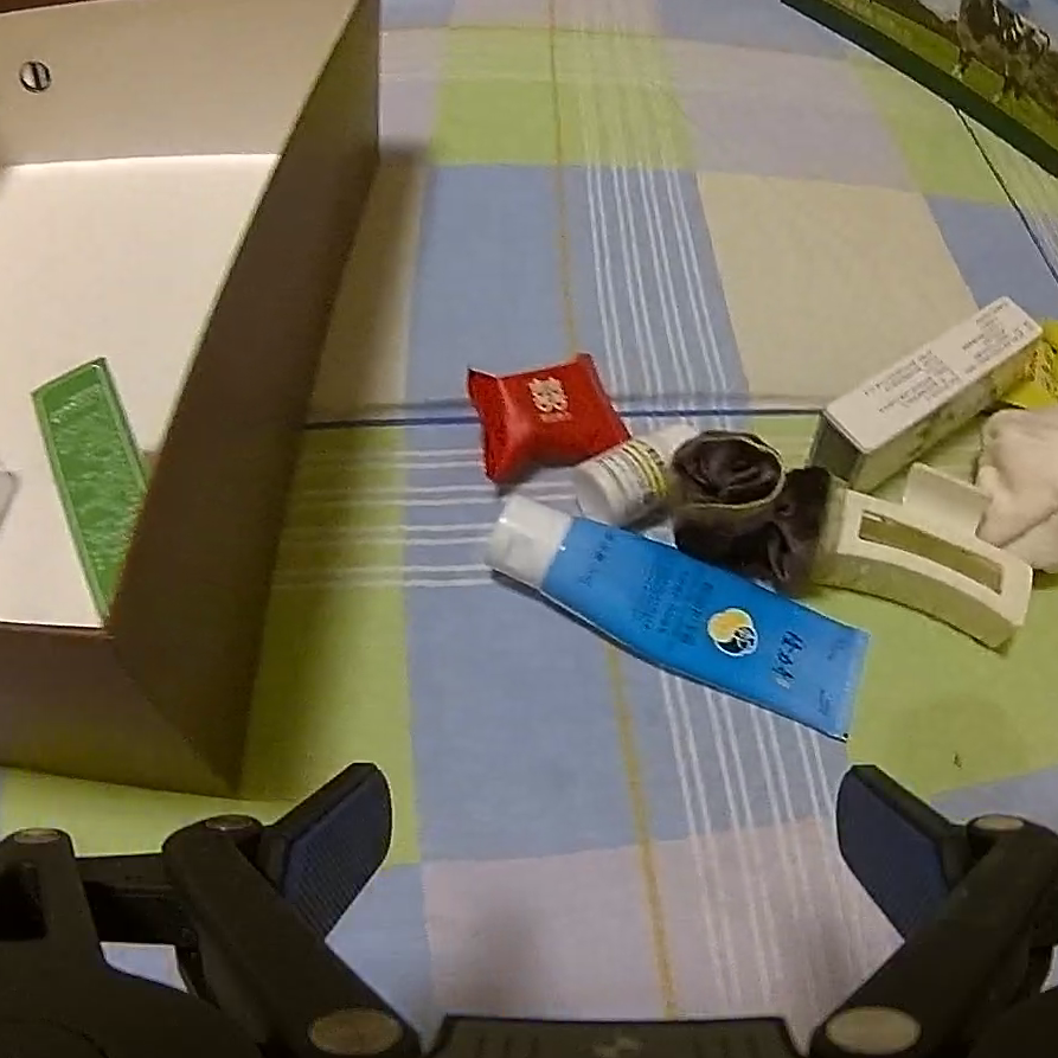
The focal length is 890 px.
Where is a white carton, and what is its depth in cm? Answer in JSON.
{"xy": [890, 420], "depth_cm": 32.9}
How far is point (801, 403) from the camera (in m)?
0.378
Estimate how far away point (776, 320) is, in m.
0.403
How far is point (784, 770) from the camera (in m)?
0.290
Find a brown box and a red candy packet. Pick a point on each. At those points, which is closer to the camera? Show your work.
Brown box: at (120, 168), depth ~ 39.4 cm
Red candy packet: at (555, 414), depth ~ 33.0 cm
Comparison: 33.0 < 39.4
Answer: red candy packet
